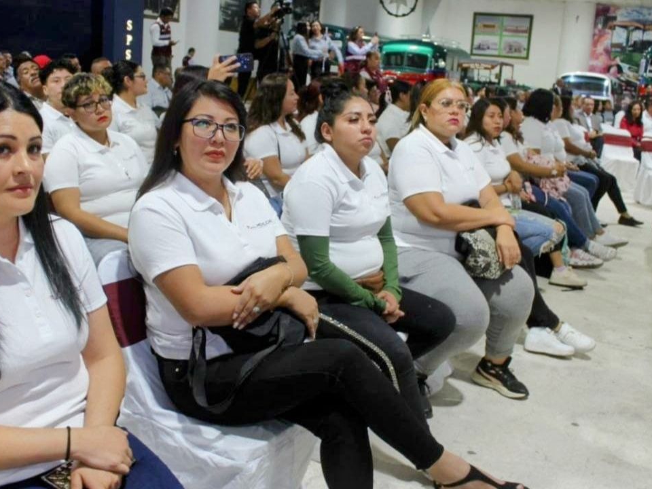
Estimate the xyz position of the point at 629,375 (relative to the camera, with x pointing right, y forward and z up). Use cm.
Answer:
(152, 376, -66)

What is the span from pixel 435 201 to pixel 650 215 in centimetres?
625

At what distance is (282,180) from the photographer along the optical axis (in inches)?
177

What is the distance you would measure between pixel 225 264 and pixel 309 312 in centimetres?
29

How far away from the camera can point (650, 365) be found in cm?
392

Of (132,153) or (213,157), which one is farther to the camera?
(132,153)

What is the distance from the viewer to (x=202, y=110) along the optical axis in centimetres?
204

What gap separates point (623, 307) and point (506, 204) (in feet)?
3.71

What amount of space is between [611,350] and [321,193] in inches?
92.7

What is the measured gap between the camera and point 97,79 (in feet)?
11.0

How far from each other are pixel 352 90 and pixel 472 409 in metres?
1.44

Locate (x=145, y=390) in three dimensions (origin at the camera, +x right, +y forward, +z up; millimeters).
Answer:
(-500, 2059, -402)

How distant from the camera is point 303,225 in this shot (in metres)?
2.52

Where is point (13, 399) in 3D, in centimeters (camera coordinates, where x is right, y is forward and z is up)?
(-61, 146, -30)

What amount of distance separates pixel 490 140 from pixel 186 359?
9.46 ft

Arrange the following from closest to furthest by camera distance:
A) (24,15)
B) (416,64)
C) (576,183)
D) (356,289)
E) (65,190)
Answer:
(356,289)
(65,190)
(576,183)
(24,15)
(416,64)

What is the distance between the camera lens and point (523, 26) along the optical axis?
943 inches

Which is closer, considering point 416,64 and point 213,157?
point 213,157

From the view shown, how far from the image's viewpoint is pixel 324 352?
6.35 feet

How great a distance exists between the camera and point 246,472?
191 cm

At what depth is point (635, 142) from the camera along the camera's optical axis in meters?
11.4

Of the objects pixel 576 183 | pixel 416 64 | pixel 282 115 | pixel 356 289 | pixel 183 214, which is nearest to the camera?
pixel 183 214

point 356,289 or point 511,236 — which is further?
point 511,236
